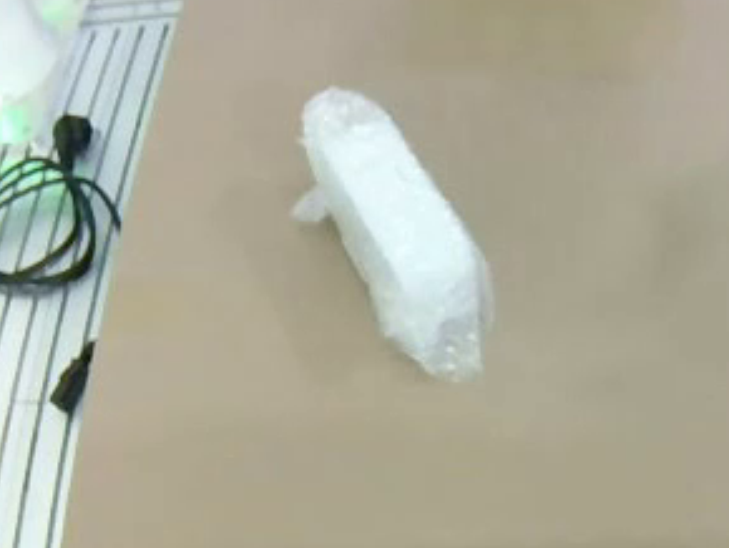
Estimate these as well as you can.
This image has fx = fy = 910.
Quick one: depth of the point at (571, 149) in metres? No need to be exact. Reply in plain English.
About 0.66 m.
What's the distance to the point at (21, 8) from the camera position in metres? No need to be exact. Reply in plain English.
It's 0.92 m away.
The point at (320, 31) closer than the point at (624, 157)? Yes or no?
No.
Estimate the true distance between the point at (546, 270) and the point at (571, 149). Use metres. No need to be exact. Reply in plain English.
Roughly 0.11 m.
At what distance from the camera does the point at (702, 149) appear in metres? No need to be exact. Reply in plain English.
0.65 m from the camera.
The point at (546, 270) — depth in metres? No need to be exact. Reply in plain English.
Estimated at 0.61 m.
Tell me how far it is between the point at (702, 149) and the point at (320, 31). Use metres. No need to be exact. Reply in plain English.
I get 0.33 m.
